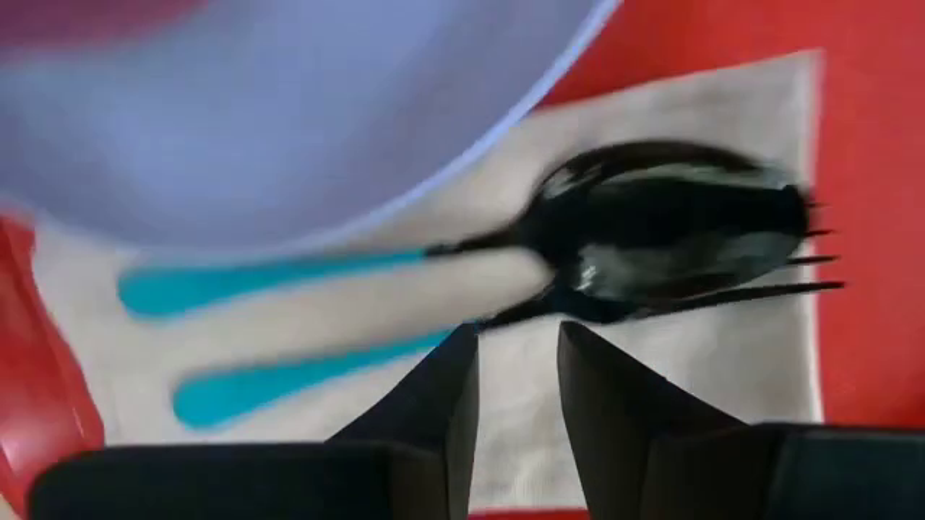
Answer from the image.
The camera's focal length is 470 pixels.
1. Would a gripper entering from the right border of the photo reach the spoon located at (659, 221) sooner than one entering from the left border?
Yes.
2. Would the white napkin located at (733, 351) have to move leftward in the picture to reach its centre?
Yes.
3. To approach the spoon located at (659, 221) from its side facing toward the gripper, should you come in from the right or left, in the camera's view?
Left.
